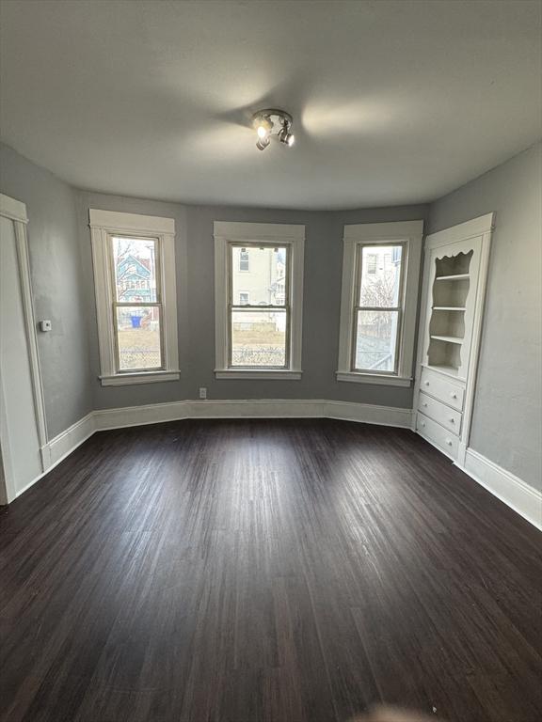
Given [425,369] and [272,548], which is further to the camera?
[425,369]

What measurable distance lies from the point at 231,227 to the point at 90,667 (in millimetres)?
3857

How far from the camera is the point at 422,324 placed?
3.85 meters

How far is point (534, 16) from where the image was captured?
50.9 inches

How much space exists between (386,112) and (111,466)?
11.1 feet

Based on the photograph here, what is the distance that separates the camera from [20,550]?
2.02 metres

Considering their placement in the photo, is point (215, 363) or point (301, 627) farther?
point (215, 363)

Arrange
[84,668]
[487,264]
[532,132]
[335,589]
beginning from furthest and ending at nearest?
[487,264] → [532,132] → [335,589] → [84,668]

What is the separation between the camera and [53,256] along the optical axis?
3.07 m

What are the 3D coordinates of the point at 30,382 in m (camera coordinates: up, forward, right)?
(-0.17, 2.75, -1.96)

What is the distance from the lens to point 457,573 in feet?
6.18

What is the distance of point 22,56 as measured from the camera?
155 centimetres

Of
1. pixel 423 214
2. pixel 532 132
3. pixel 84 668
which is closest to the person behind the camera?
pixel 84 668

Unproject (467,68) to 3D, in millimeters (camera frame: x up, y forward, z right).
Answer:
(1369, 1576, 916)

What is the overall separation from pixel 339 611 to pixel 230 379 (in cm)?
297

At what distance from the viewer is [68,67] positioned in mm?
1604

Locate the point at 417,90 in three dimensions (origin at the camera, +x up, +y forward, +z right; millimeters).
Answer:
(1395, 1740, 754)

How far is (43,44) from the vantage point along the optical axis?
147 cm

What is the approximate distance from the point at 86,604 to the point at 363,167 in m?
3.38

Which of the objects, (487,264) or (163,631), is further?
(487,264)

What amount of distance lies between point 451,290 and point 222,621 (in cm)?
365

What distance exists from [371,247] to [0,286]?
11.9ft

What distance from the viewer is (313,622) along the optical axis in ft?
5.18
